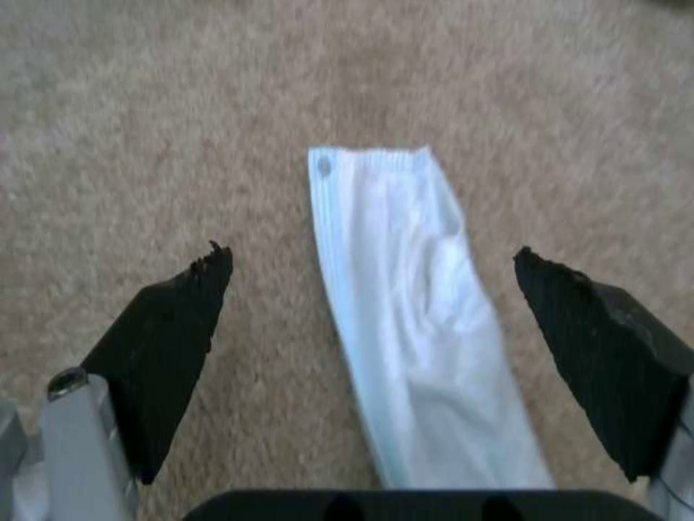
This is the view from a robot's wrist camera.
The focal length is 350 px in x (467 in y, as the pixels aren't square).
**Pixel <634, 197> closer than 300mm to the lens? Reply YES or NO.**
YES

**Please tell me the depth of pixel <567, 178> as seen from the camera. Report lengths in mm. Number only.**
192

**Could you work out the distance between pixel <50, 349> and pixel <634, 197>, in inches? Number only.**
11.0

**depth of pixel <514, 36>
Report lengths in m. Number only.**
0.250

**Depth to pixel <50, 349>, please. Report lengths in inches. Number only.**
5.0

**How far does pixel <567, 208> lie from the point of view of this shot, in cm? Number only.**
18.2

